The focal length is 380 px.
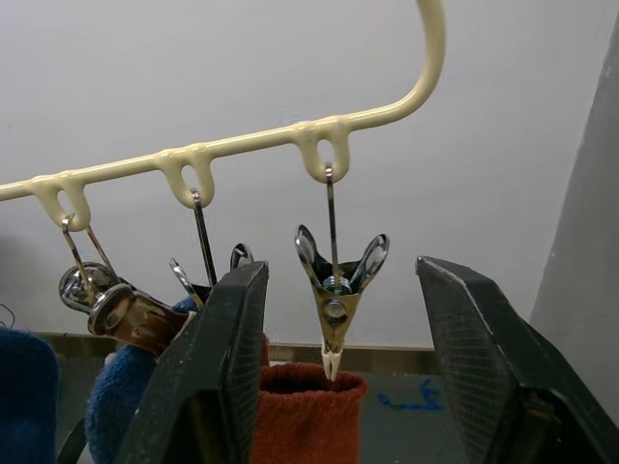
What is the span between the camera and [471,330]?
0.07 meters

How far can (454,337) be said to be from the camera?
8.3cm

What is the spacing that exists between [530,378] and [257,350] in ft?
0.18

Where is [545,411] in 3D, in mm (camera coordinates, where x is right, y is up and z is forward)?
(38, -30, 60)

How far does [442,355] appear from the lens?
9.1cm

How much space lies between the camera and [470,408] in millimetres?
73

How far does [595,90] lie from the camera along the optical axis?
2.255ft

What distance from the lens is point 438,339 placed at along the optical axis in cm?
9.4

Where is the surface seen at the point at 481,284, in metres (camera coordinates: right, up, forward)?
(0.036, -0.012, 0.080)

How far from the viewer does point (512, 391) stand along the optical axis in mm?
62

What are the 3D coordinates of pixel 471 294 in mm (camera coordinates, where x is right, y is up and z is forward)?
(33, -13, 77)

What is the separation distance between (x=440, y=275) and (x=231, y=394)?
55 mm

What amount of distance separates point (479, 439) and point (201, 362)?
0.175 feet

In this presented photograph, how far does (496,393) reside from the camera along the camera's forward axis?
65mm

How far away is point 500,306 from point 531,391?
0.058 ft

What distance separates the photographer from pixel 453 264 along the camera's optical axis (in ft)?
0.32

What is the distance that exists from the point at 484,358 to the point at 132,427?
62 millimetres
